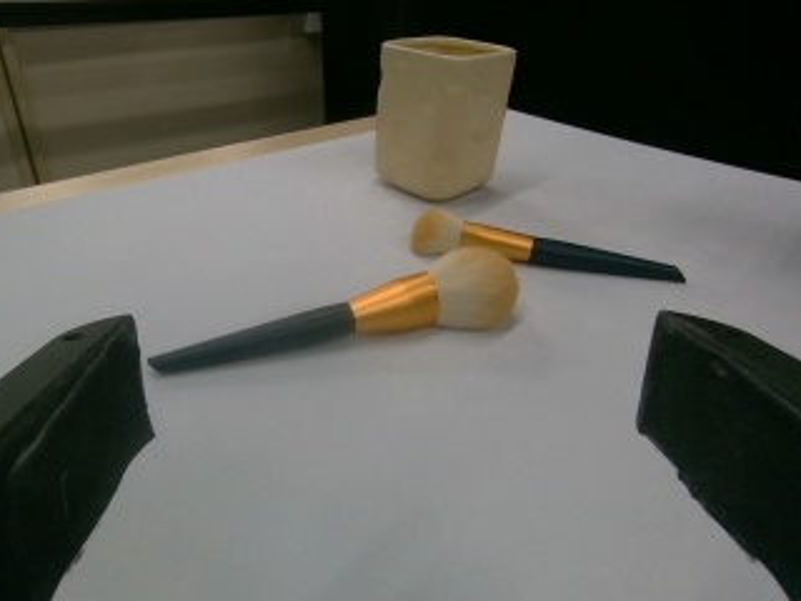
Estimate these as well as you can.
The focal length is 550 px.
- Between the powder brush seen at (461, 294) and the smaller brush seen at (441, 231), which is further from where the shot was taken?
- the smaller brush
